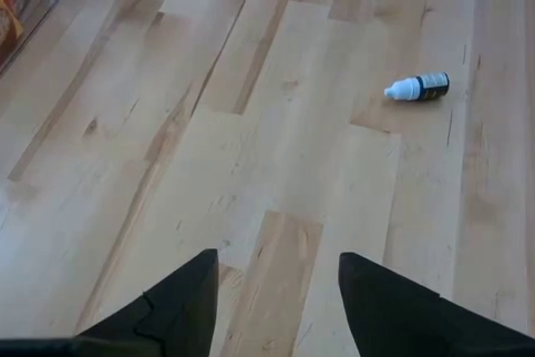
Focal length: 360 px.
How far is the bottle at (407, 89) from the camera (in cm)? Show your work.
True size ≈ 5.0 cm
Opposite edges: (384, 93), (449, 83)
Apparent size = √((449 - 384)² + (93 - 83)²) = 66 px
Depth = focal length · true size / apparent size = 360 · 5.0 / 66 = 27.3 cm
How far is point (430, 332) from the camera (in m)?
0.062
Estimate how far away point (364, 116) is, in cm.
29.6
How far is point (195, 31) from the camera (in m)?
0.359
